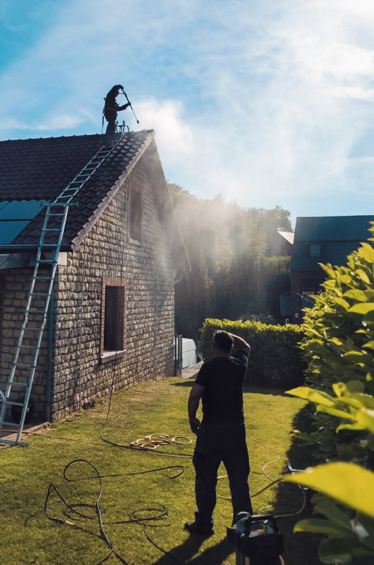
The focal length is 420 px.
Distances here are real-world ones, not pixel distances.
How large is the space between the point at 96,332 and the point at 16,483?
4.88m

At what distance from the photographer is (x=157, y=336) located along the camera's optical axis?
14805 mm

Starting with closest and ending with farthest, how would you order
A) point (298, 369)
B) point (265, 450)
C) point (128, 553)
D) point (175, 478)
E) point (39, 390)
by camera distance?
point (128, 553)
point (175, 478)
point (265, 450)
point (39, 390)
point (298, 369)

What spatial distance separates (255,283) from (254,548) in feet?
100

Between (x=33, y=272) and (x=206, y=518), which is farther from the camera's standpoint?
(x=33, y=272)

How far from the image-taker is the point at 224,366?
168 inches

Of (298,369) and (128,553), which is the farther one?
(298,369)

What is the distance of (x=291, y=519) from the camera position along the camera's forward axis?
469 cm

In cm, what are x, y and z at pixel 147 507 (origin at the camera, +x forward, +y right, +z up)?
(482, -45, -256)

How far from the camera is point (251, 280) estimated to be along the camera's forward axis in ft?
108

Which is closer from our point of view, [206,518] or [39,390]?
[206,518]

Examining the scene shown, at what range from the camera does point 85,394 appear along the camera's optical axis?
955 centimetres

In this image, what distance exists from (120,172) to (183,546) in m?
8.72

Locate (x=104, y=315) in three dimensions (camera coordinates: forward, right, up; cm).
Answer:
(1168, -227, -90)

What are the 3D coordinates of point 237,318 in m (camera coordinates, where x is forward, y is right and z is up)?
(30.84, 3.65, -2.63)

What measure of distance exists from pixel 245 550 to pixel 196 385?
1.61 metres

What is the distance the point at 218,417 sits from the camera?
4.23 metres

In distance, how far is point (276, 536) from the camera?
2920 mm

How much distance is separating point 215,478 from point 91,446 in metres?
3.34

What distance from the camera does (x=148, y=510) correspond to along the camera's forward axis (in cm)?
477

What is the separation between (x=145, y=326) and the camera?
13672 millimetres

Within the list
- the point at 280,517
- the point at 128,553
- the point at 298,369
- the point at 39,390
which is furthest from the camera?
the point at 298,369

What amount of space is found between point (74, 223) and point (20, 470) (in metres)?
4.96
